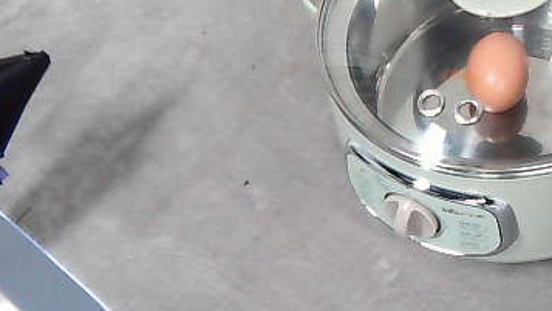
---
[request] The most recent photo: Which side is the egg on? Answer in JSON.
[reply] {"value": "right"}
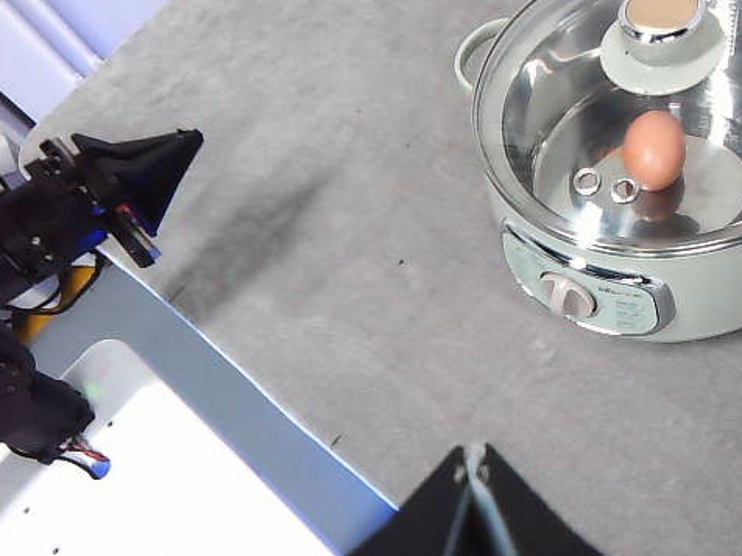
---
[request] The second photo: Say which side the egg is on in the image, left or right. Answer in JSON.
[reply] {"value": "right"}
